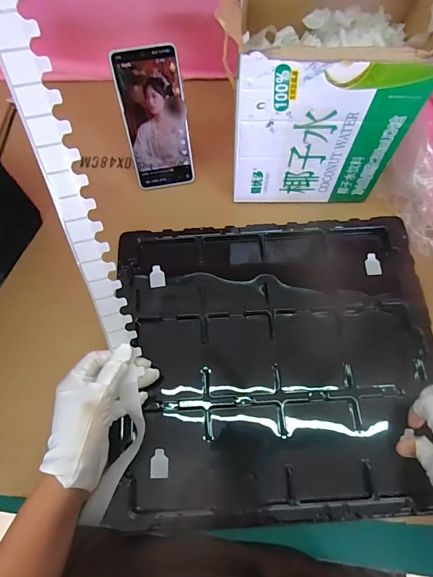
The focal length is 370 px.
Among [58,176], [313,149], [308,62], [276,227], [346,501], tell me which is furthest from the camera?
[276,227]

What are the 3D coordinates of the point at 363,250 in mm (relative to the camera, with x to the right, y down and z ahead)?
(189, -49, 469)

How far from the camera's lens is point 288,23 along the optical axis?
0.409 meters

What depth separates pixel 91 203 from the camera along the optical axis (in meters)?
0.307

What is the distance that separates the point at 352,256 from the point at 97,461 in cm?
37.2

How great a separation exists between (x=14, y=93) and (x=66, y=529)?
35.6 centimetres

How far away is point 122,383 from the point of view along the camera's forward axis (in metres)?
0.384

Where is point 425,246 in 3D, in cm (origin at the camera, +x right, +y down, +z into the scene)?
(26.7, -5.3, 46.7)

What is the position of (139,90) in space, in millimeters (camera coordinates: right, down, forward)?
(-92, -236, 436)

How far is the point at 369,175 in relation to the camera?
447mm

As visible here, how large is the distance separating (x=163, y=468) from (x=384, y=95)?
0.433 metres

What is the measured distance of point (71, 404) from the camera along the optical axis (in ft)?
1.135

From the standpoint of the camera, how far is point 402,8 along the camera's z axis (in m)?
0.395

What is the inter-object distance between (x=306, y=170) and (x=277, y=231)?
8.2 centimetres

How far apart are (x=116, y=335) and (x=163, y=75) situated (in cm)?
30.6

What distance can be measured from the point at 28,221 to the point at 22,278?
73 mm

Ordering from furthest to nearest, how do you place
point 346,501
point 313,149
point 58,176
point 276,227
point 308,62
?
point 276,227 > point 313,149 > point 346,501 > point 308,62 > point 58,176

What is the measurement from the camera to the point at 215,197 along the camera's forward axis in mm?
509

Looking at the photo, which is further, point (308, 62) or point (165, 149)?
point (165, 149)

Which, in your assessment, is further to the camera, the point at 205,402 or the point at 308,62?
the point at 205,402

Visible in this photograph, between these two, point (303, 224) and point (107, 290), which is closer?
point (107, 290)

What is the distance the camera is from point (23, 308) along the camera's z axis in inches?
18.74

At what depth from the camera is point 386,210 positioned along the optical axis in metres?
0.491
